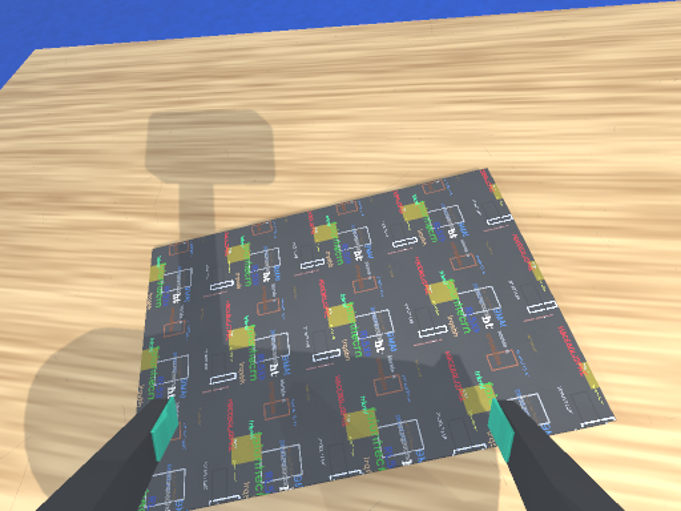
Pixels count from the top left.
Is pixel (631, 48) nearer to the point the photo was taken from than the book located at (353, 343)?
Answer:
nope
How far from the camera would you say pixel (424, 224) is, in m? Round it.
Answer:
Around 0.22 m.
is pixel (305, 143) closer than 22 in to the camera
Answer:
yep
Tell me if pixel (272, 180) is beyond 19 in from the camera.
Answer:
nope
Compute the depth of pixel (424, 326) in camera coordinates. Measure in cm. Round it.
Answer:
Looks like 19 cm.
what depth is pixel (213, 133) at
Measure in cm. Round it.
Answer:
Roughly 30 cm from the viewpoint.
